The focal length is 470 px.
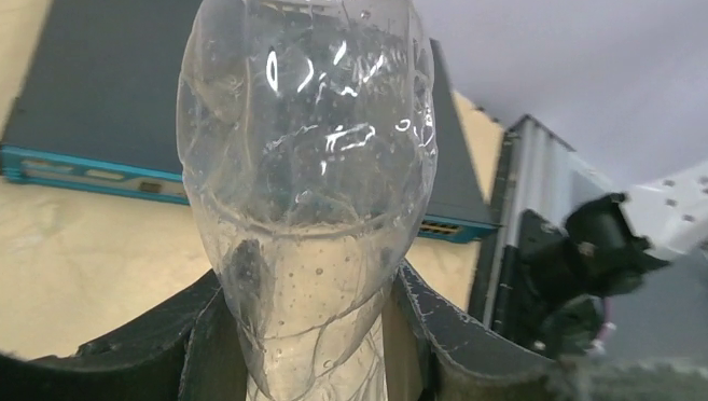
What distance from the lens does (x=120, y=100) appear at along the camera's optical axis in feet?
1.18

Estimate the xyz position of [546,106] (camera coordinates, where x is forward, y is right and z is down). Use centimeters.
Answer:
(71.4, 29.6, -14.5)

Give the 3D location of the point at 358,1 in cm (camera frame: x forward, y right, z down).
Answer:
(7.9, 0.1, -3.4)

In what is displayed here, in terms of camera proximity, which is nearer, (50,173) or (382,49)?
(382,49)

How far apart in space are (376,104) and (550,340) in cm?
49.8

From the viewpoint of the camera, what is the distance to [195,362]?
80mm

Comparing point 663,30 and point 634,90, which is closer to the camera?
point 663,30

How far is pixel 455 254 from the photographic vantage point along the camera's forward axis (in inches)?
20.44

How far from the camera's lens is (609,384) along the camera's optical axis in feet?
0.11

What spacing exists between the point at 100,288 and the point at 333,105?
0.32 metres

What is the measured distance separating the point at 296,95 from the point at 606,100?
0.72 m

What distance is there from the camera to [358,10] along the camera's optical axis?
0.08 meters

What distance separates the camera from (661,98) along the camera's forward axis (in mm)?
648

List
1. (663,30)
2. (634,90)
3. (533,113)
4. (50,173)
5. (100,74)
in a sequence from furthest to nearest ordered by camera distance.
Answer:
(533,113) → (634,90) → (663,30) → (100,74) → (50,173)

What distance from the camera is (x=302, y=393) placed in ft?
0.34

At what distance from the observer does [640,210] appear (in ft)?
1.40

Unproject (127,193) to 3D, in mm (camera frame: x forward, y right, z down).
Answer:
(365, -181, -6)

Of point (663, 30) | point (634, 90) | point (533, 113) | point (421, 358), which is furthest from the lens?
point (533, 113)

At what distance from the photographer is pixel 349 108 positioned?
8.0 cm

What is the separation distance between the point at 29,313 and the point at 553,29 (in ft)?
2.18

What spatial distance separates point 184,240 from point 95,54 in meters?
0.17
